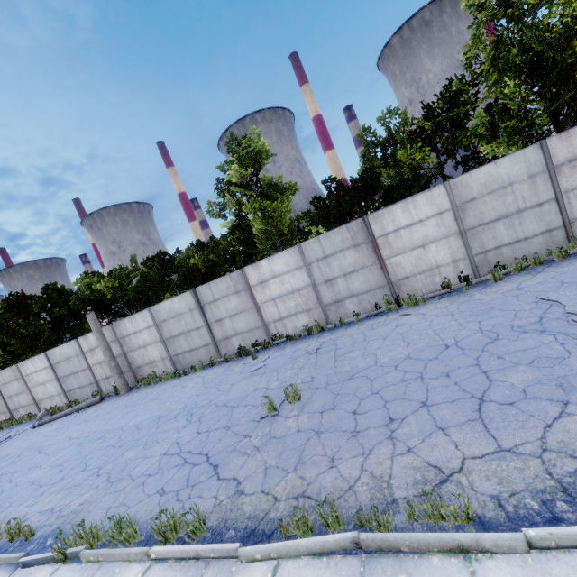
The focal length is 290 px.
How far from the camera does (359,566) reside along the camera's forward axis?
292 centimetres

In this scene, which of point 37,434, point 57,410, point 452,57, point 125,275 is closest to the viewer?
point 37,434

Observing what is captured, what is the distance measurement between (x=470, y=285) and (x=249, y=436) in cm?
895

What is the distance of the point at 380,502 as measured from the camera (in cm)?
351

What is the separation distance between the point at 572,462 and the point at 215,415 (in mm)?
7251

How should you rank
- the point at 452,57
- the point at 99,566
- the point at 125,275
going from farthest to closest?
1. the point at 452,57
2. the point at 125,275
3. the point at 99,566

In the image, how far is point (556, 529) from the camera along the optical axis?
2.46 metres

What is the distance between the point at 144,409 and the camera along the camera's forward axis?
11.1 metres

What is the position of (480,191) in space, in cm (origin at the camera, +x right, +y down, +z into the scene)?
(661, -333, 991)

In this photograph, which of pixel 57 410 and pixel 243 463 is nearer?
pixel 243 463

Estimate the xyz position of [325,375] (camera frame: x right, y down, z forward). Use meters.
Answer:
(1.00, 2.32, 7.68)

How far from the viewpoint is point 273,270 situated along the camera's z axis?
504 inches

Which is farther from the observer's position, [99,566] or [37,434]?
[37,434]

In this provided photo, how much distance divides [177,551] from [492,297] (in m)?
9.33

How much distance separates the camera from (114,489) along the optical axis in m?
6.23

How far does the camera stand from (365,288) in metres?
11.7

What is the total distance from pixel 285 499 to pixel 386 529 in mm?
1562

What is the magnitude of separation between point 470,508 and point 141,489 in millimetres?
5924

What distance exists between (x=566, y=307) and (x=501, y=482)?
4899 millimetres

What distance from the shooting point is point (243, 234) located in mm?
14922

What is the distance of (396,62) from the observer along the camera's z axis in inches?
2790

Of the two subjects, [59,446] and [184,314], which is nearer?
[59,446]

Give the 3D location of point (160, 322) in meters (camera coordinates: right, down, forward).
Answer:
(-6.63, 1.76, 14.99)
